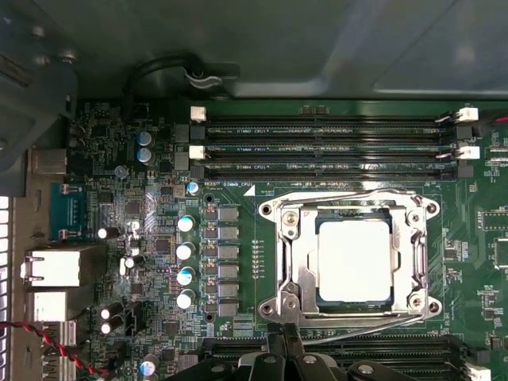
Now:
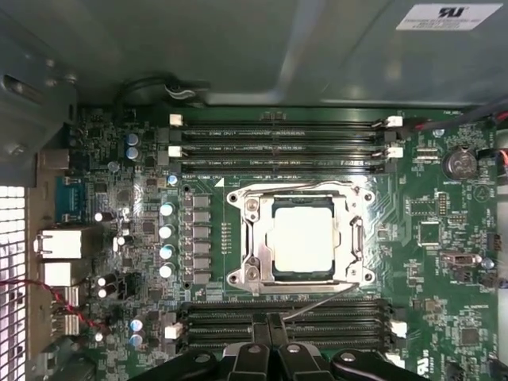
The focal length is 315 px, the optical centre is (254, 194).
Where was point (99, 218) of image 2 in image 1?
[103, 235]
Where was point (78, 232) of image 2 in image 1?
[77, 253]
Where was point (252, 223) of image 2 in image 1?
[291, 241]
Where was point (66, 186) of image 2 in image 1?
[63, 195]
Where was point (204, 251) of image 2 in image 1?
[231, 275]
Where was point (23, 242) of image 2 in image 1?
[6, 267]
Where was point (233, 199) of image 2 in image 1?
[266, 211]
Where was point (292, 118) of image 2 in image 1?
[337, 113]
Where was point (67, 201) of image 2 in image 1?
[65, 214]
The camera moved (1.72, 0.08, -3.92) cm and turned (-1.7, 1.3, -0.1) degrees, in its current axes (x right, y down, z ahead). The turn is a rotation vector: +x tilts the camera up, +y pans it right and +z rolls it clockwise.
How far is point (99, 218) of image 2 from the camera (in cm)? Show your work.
Same point in image 1: (103, 235)
Lens distortion: small
Corrected for the turn = (103, 235) rotated by (1.7, -1.3, 0.1) degrees = (95, 226)
Shift in y = 226 − 218 = 8 px, too small to triangulate
Depth ≈ 20.2 cm
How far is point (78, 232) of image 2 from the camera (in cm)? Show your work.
Same point in image 1: (77, 253)
Lens distortion: small
Corrected for the turn = (77, 253) rotated by (1.7, -1.3, 0.1) degrees = (68, 244)
Shift in y = 244 − 232 = 12 px
Pixels from centre = 244 − 194 = 50 px
Depth = (focal length × move down − pixels from centre × move ahead) / shift = (315 × 0.08 − 50 × (-3.92)) / 12 = (25.2 − (-196)) / 12 = 221.2 / 12 = 18.4 cm
